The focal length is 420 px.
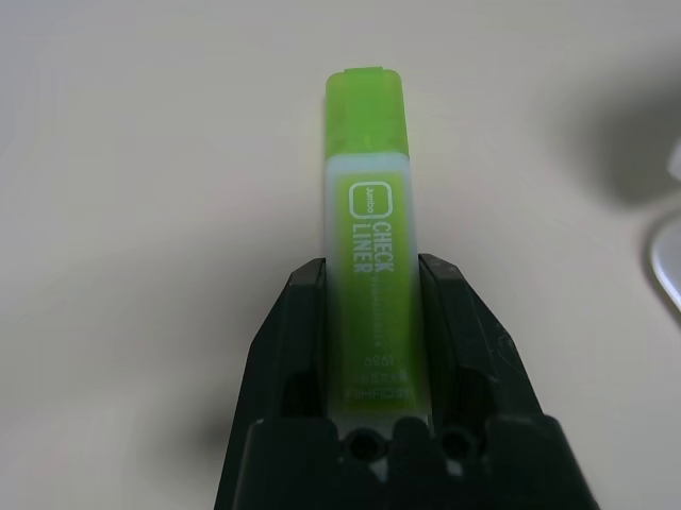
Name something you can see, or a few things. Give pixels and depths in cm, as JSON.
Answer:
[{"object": "lime-green highlighter", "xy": [367, 213], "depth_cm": 11.3}]

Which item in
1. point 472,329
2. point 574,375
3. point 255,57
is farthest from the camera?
point 255,57

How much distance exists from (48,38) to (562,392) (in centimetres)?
20.4

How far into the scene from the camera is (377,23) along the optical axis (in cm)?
15.5

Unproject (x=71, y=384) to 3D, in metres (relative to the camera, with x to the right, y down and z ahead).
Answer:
(-0.069, 0.032, 0.105)

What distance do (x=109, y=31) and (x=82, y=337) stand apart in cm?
11.4

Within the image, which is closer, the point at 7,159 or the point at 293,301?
the point at 293,301

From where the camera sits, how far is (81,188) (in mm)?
127

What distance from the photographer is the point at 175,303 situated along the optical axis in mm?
114

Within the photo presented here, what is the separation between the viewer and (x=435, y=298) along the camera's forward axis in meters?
0.097

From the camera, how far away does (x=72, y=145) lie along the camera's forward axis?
5.25 inches

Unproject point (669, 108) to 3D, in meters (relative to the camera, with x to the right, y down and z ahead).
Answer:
(0.112, -0.051, 0.142)

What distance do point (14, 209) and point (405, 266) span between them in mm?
117

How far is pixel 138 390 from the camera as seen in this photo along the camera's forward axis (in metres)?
0.105

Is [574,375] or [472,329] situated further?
[574,375]

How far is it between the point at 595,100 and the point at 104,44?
0.175 metres

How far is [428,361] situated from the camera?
0.334 ft

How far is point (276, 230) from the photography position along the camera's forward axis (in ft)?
0.402
